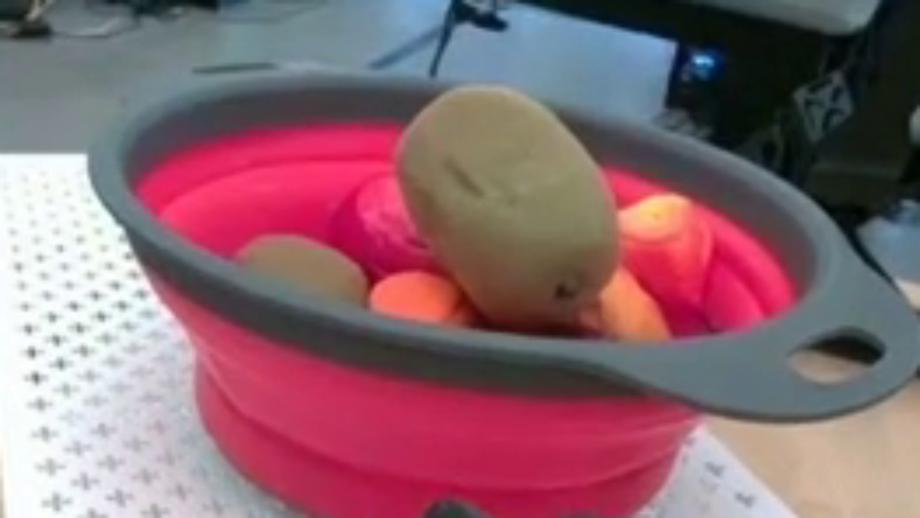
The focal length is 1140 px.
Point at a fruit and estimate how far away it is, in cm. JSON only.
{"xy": [505, 190], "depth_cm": 28.1}
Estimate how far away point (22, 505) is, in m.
0.286
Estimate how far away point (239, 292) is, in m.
0.228
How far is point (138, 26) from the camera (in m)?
4.474
